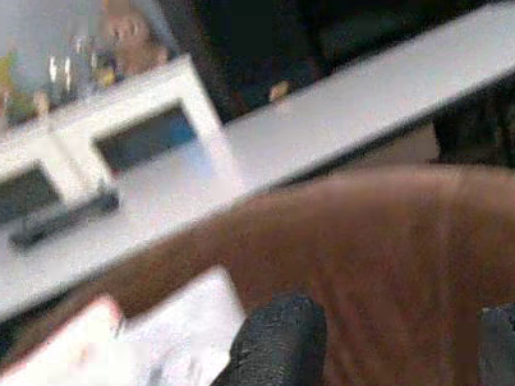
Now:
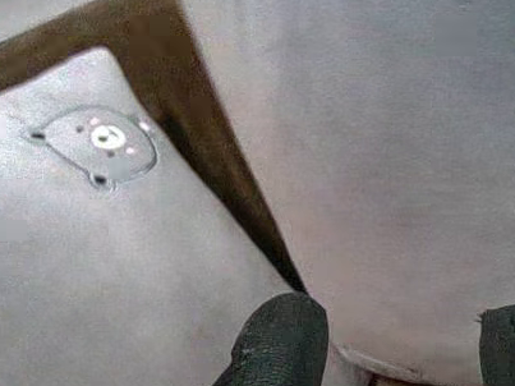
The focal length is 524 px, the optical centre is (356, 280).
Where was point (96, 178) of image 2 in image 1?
out of view
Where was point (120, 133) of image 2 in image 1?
hidden
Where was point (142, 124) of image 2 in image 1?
hidden
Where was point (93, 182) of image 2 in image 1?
out of view
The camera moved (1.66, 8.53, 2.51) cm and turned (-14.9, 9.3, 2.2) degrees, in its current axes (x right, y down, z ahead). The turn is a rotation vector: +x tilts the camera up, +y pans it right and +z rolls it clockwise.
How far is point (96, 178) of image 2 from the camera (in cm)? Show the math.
In image 1: out of view, so can't triangulate
Depth by eye ≈ 36.4 cm
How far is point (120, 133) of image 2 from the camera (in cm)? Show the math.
In image 1: hidden, so can't triangulate
Depth by eye ≈ 39.1 cm
